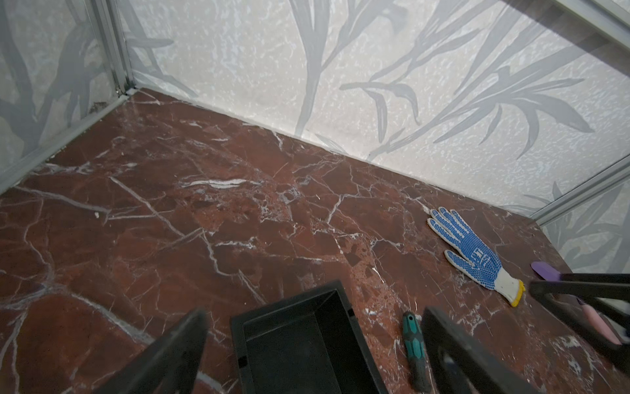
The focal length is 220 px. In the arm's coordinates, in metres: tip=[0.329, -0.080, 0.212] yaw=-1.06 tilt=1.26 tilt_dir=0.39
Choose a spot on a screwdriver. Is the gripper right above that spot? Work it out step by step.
Screwdriver: pixel (412, 333)
Where the gripper would land: (246, 386)
Error right in the image ~ 0.209 m
Error up in the image ~ 0.055 m
Image right, in the arm's axes = (cos(yaw), sin(yaw)) = (cos(-1.06), sin(-1.06)) = (0.489, -0.872)
Image up, in the arm's axes = (-sin(yaw), cos(yaw)) = (0.872, 0.489)
Move = error right * image right + error up * image up = 0.209 * (0.489, -0.872) + 0.055 * (0.872, 0.489) = (0.150, -0.155) m
New position = tip + move = (0.329, -0.080) + (0.150, -0.155) = (0.479, -0.235) m
Distance to move = sqrt(0.150**2 + (-0.155)**2) = 0.216 m
Lined up (within 0.02 m)? 0.216 >= 0.02, so no
